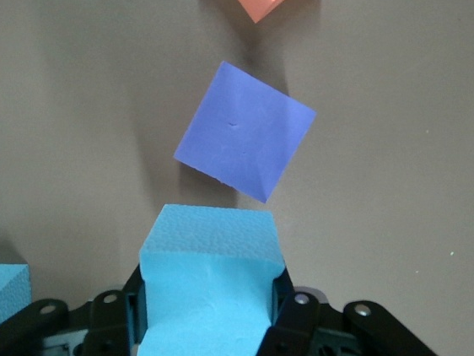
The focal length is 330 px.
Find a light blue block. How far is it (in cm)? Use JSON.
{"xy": [212, 260], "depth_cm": 12.9}
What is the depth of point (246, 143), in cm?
18.4
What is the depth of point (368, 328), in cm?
9.8
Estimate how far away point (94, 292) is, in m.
0.260
